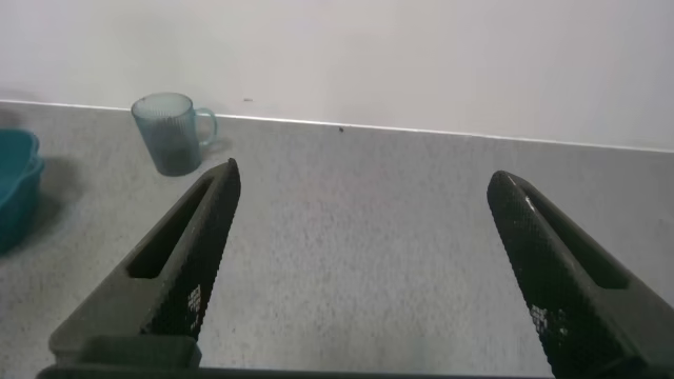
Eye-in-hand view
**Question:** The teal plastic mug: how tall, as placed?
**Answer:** 10.8 cm

